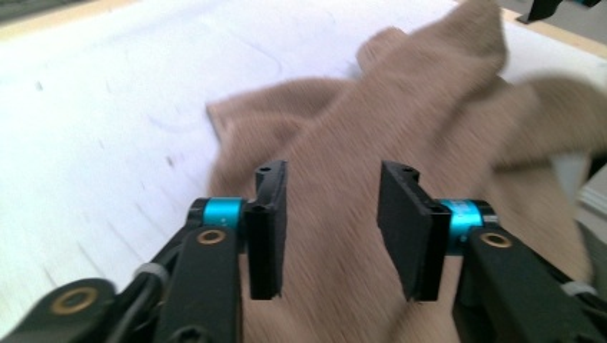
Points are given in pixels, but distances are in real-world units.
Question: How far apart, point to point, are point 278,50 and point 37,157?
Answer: 24.2 cm

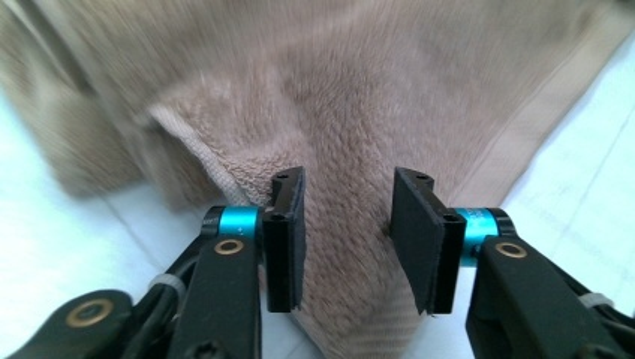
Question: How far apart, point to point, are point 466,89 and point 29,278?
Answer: 18.9 cm

